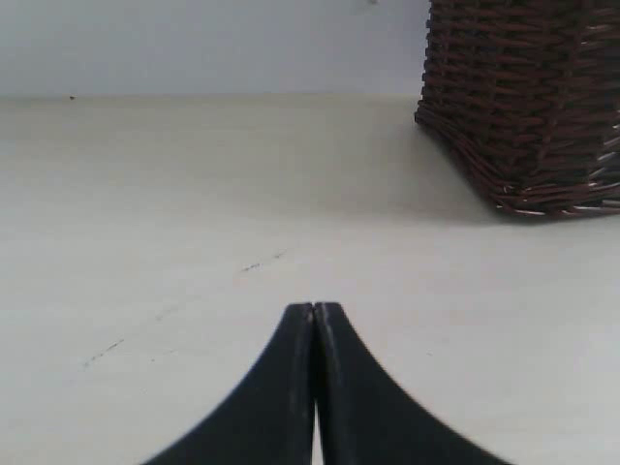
**For the fingers to point straight at the basket at pixel (528, 97), how much horizontal and vertical travel is needed? Tell me briefly.**
Shift 17.6 centimeters right and 2.2 centimeters up.

**i need the depth for the basket at pixel (528, 97)
Tell me briefly.**
Looks like 38.9 centimeters.

